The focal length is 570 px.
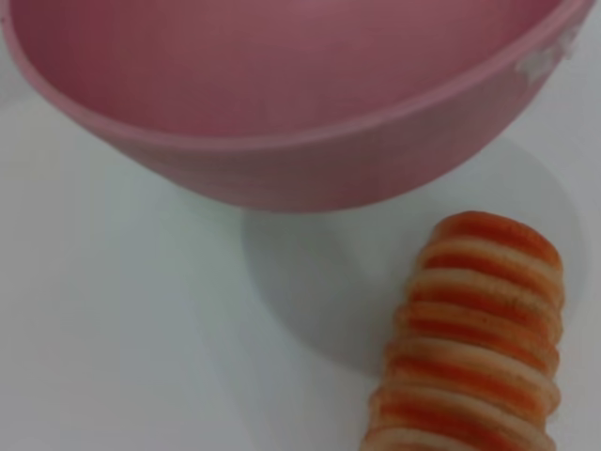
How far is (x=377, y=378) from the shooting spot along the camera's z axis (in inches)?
9.11

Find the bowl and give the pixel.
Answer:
(309, 85)

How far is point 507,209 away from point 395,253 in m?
0.062

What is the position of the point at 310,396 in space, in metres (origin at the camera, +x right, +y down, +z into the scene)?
(0.001, 0.067, 0.227)

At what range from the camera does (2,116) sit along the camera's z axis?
0.994 ft

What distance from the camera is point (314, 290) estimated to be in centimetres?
25.3

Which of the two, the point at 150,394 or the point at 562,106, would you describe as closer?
the point at 150,394

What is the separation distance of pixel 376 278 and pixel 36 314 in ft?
0.482

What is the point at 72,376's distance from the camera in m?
0.229

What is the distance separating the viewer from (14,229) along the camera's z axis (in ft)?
0.869

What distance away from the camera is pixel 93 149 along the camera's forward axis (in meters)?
0.293

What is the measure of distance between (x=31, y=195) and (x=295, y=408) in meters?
0.162

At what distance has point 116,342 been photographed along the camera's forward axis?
237 millimetres

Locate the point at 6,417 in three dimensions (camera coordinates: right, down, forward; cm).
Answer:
(-11.5, 7.3, 21.9)

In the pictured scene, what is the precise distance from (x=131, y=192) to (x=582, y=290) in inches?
8.45

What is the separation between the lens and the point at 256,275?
25.6cm
